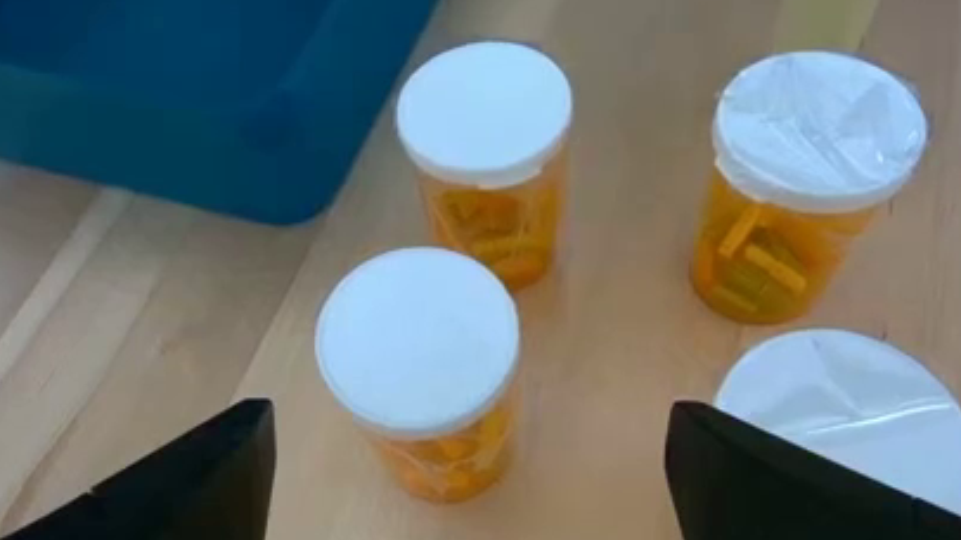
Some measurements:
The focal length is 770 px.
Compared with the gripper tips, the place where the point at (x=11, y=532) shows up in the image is lower.
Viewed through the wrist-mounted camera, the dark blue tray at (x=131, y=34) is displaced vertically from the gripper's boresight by 5.7 cm up.
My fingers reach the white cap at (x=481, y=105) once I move 1.1 cm right, 3.9 cm up and 11.0 cm forward.
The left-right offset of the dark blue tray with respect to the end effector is 13.1 cm left.
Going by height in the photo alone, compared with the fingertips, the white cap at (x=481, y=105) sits higher.
